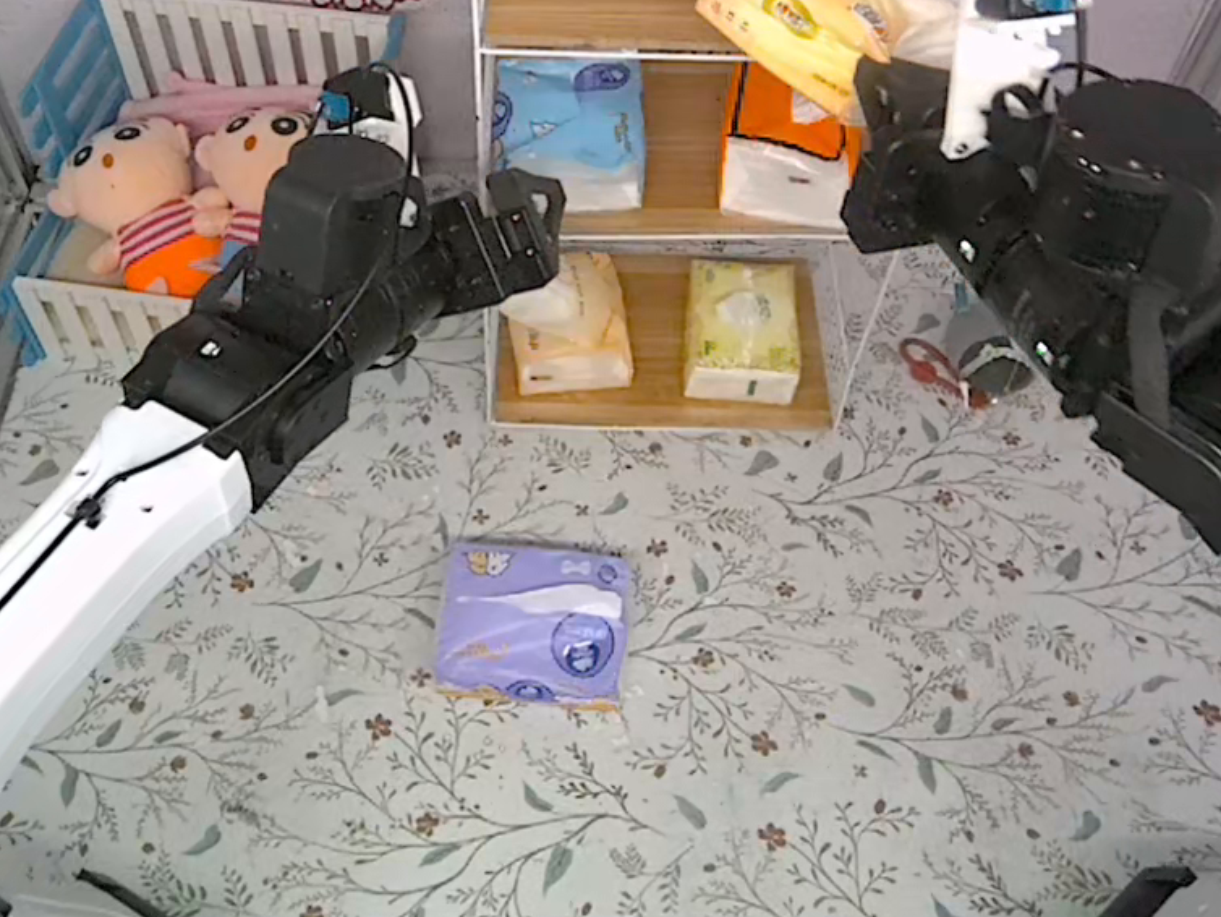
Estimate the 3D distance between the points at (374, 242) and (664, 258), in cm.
62.6
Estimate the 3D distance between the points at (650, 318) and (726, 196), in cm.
25.4
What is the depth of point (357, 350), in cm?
59.6
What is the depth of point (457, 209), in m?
0.654
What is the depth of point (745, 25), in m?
0.656
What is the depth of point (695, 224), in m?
0.861
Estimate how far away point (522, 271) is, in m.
0.675
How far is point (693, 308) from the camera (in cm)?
106.4
